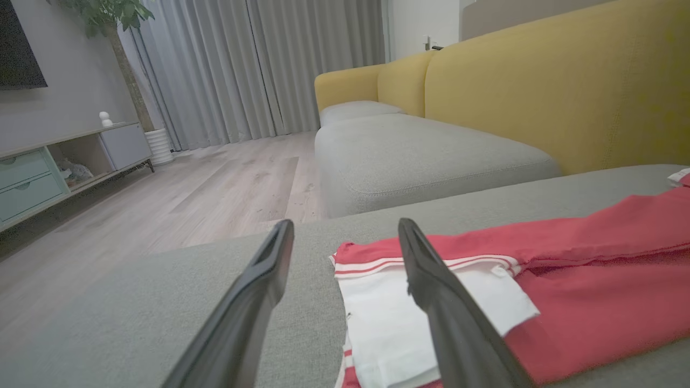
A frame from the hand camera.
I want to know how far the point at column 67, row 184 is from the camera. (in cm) Approx. 179 centimeters
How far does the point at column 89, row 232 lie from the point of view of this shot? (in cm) Approx. 143 centimeters
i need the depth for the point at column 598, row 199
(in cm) Approx. 34 centimeters
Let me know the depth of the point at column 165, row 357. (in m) Approx. 0.21 meters
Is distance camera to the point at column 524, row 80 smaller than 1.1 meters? Yes
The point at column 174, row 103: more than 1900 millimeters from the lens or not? Yes
